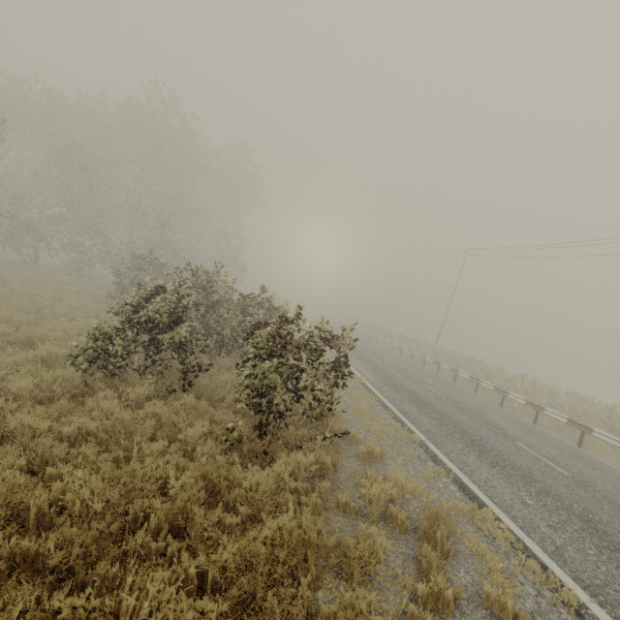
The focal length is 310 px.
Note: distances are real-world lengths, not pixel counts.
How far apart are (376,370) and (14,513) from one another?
1493cm

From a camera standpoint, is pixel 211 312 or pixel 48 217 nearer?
pixel 211 312

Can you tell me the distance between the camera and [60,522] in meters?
3.62

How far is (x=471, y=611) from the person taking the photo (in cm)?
377

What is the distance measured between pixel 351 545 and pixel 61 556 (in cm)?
298

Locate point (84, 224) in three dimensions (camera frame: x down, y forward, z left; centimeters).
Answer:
(-651, 2355, 1711)

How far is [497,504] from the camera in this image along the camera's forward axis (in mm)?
6078

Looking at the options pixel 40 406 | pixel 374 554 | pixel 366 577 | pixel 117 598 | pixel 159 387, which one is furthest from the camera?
pixel 159 387

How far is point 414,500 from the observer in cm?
583

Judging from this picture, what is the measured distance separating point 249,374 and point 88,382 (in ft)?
13.3

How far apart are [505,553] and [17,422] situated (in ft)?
25.8

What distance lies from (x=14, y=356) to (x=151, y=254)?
1206 cm

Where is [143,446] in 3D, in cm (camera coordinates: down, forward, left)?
(229, 521, 279)

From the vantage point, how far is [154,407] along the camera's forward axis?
625cm

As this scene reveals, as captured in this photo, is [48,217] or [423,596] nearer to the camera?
[423,596]

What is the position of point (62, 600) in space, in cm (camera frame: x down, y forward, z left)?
(260, 278, 222)

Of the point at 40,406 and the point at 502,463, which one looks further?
the point at 502,463

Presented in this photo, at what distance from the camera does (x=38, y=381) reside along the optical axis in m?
6.17

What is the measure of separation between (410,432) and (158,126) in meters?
27.6

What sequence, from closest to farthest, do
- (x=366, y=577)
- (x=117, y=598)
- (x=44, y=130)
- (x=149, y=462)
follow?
(x=117, y=598) < (x=366, y=577) < (x=149, y=462) < (x=44, y=130)

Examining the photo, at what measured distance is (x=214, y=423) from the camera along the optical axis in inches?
284

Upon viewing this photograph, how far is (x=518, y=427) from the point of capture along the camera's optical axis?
11922 millimetres

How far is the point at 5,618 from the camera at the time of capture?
276 cm
